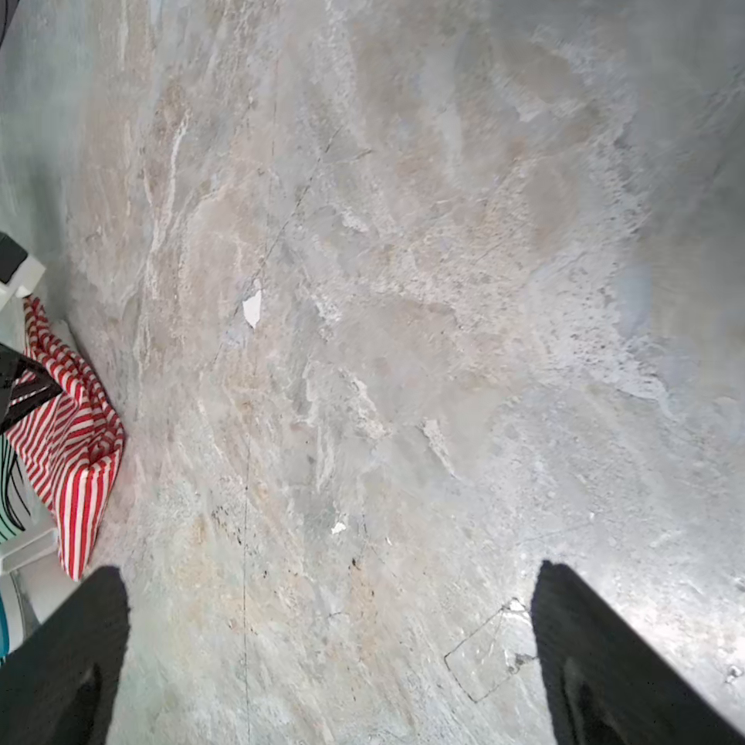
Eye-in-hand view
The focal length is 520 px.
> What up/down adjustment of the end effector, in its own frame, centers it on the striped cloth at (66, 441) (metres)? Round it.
Down: 0.22 m.
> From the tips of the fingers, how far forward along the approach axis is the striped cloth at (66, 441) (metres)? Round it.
0.29 m.
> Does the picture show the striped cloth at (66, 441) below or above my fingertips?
Above.
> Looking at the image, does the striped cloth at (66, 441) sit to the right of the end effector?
No.
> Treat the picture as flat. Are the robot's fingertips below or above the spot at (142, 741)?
Above.
